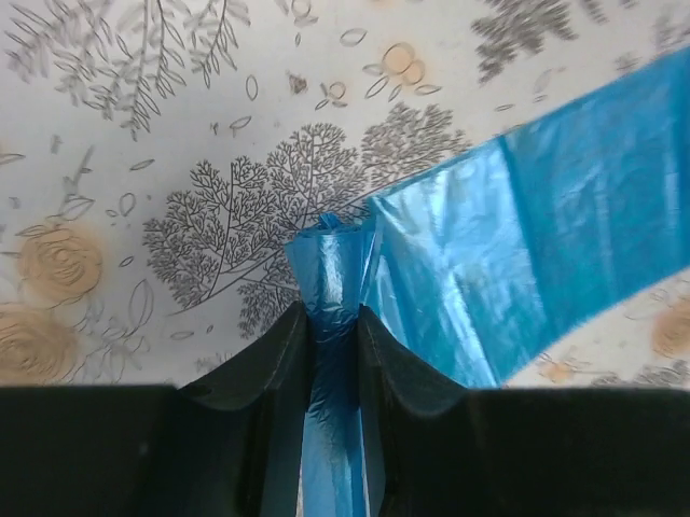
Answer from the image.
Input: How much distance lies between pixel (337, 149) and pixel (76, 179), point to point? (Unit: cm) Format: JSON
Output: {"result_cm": 9}
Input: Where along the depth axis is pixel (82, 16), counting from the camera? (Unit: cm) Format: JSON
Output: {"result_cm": 13}
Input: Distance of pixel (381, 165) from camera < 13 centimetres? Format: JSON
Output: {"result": false}
